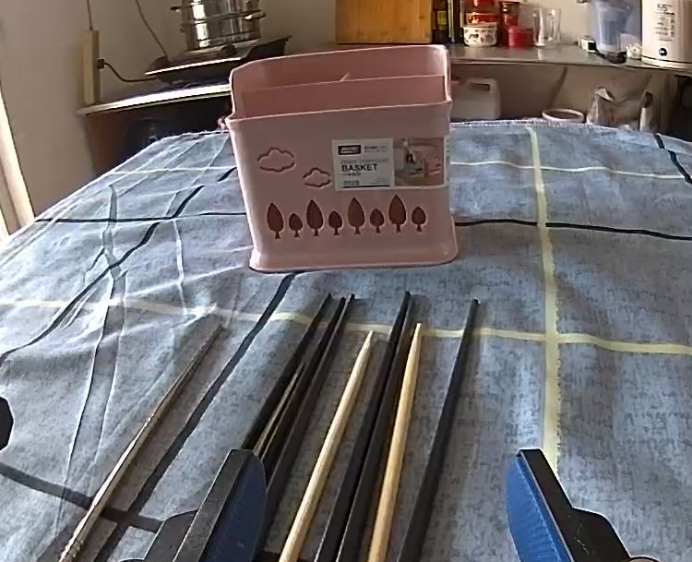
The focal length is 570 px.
what is distance of the pink basket at [351, 183] to the camera
Answer:
Approximately 36.7 cm.
Camera distance of pixel [99, 199]?
Answer:
Approximately 60.0 cm.
If I drew a straight line from pixel [324, 251] to the pink basket at [351, 183], how long would it be?
Answer:
Approximately 5.3 cm.
Please give distance of pixel [221, 64] from pixel [469, 77].
Answer:
Approximately 72.3 cm.
Find the distance between pixel [221, 64] and the camera.
Answer:
Approximately 142.3 cm.
nearer the camera? pixel [324, 251] or pixel [339, 428]
Answer:
Pixel [339, 428].
Say how far pixel [99, 199] is from pixel [491, 74].
Answer:
Approximately 134.5 cm.
